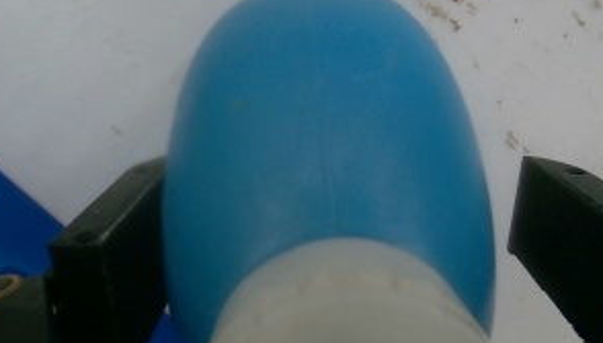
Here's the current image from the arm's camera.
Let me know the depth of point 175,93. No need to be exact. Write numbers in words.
Twenty-two centimetres

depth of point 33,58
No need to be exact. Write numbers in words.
Twenty-one centimetres

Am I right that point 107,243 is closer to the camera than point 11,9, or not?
Yes

